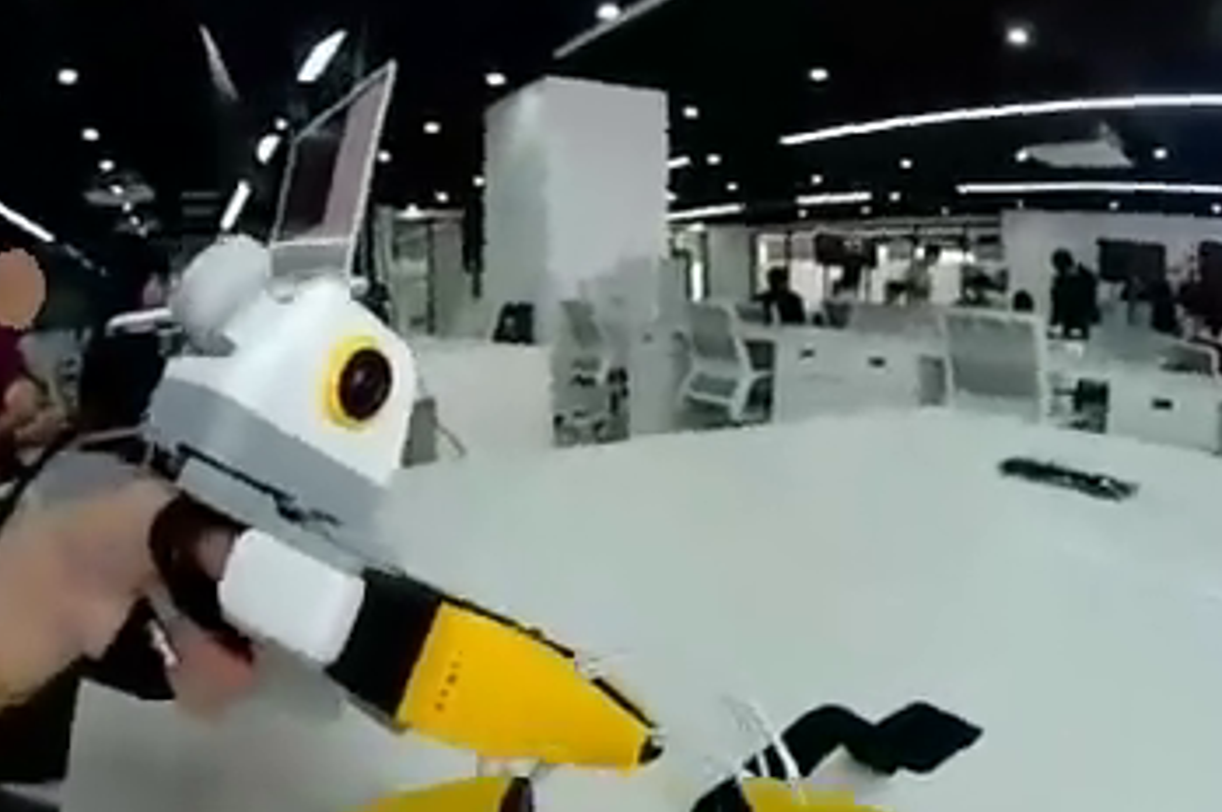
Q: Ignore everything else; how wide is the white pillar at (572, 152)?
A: about 1.24 m
